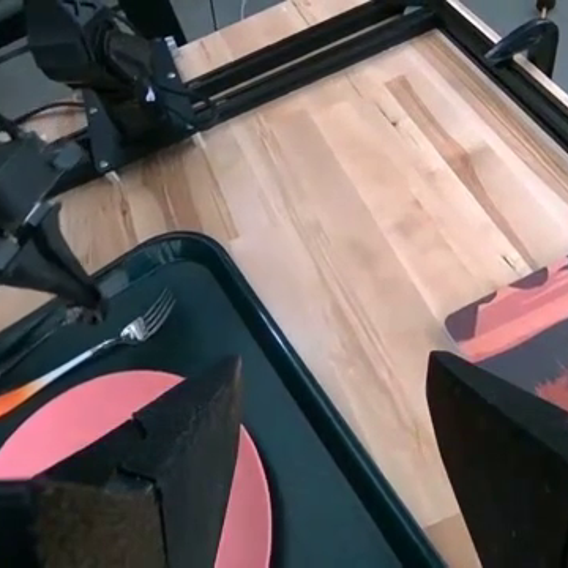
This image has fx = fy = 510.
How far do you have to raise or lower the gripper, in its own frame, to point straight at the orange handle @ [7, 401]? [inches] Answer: Move the gripper 7.9 in down.
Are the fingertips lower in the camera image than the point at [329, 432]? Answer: No.
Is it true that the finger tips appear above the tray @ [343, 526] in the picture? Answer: Yes.
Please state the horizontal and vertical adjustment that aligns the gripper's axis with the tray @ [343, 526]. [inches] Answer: Aligning the claw with the tray @ [343, 526] in the gripper's frame takes 0.9 in to the right and 8.6 in down.
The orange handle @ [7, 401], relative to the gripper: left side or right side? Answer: I'm going with left.
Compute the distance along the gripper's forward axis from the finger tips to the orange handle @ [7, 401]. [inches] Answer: About 11.6 in along the axis.
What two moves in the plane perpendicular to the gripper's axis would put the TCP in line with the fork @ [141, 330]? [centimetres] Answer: It's 14.9 cm to the left and 14.6 cm down in the gripper's frame.
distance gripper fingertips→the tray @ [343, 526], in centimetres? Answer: 27.8 cm away.
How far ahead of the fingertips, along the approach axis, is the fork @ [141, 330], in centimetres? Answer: 32.6 cm along the approach axis.
